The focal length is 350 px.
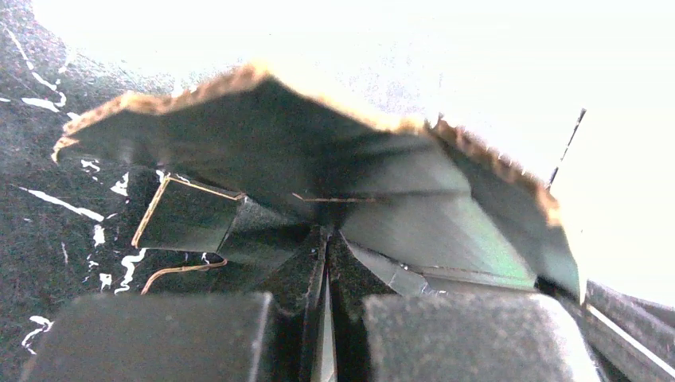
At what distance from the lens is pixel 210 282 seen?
0.411 ft

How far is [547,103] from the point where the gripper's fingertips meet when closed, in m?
0.243

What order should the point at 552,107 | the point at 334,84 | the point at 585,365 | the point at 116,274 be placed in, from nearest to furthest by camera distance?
1. the point at 585,365
2. the point at 116,274
3. the point at 334,84
4. the point at 552,107

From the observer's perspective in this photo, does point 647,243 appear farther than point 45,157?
Yes

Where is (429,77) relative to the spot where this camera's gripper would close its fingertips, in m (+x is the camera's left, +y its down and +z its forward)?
(-0.050, -0.074, 0.016)

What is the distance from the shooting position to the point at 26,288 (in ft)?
0.288

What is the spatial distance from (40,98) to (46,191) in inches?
0.88

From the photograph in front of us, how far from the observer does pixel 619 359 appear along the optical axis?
0.330 feet

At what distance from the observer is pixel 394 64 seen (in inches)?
5.74

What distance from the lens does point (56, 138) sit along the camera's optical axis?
8.0cm

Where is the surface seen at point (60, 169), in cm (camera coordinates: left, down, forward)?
(6.6, -0.6, 8.3)

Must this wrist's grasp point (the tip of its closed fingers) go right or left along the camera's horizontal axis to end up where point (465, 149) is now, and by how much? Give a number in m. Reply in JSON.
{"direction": "right", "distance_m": 0.024}

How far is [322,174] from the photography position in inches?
3.46

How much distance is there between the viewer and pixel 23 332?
0.299 ft

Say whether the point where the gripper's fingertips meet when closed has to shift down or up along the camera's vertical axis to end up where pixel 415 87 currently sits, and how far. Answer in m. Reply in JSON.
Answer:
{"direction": "up", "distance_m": 0.068}

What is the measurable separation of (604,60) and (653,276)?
426mm

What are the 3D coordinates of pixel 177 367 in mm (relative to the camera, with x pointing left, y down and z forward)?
(13, 15, 29)

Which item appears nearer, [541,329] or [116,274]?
[541,329]

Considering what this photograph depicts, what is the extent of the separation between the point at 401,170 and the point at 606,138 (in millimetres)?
506

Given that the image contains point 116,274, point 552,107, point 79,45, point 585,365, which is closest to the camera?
point 585,365

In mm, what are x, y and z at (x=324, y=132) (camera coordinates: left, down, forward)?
(1, -12, 66)

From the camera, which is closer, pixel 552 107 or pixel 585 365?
pixel 585 365

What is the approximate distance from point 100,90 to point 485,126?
0.700 ft

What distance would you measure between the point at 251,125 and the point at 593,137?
474 millimetres

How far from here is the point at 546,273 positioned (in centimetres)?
10.7

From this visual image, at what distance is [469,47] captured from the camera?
0.177 m

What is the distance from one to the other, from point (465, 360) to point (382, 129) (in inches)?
1.62
